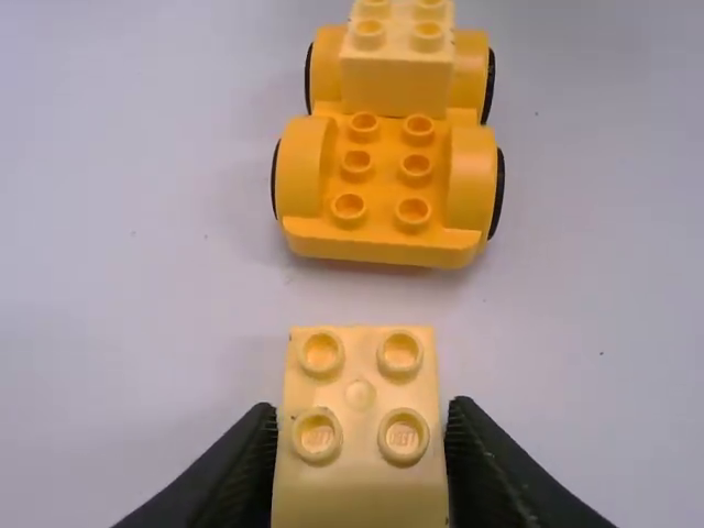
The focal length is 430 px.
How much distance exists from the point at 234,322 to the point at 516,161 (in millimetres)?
108

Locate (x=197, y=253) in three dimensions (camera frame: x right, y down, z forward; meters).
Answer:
(-0.051, -0.005, 0.132)

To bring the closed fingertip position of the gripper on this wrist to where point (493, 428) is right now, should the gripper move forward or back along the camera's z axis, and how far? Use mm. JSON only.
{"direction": "back", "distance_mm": 18}

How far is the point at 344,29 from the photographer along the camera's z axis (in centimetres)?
13.4

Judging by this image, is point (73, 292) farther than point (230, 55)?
No

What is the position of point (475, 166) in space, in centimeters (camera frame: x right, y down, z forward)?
(2.8, -2.5, 10.4)

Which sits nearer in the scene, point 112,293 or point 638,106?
point 112,293

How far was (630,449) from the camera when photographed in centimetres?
9.9

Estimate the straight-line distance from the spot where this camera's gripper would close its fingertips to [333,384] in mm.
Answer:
14

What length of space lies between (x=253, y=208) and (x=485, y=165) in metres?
0.07

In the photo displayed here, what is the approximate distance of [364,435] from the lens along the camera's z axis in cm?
8.3

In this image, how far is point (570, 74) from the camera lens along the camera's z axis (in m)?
0.18

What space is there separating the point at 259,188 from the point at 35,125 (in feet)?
0.32

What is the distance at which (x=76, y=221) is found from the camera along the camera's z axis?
14.0 centimetres

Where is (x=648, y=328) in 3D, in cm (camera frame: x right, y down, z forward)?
(7.8, 1.6, 11.6)

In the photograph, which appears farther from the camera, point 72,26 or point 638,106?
point 72,26

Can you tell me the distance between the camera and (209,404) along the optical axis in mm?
107

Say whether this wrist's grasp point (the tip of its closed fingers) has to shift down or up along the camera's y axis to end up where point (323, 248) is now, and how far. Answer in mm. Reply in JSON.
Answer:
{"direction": "up", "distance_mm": 40}

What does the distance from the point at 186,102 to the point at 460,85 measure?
0.359ft

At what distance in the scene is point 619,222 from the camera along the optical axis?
135 millimetres

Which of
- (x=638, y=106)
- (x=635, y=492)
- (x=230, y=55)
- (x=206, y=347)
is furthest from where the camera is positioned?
(x=230, y=55)

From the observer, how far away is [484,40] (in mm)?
131

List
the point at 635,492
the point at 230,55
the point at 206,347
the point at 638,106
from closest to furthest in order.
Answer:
the point at 635,492 < the point at 206,347 < the point at 638,106 < the point at 230,55

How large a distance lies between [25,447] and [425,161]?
12.2cm

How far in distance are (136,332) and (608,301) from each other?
132 millimetres

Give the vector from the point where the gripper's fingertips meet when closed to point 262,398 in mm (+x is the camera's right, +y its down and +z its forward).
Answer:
(-25, -2, 13)

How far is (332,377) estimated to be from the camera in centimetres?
8.9
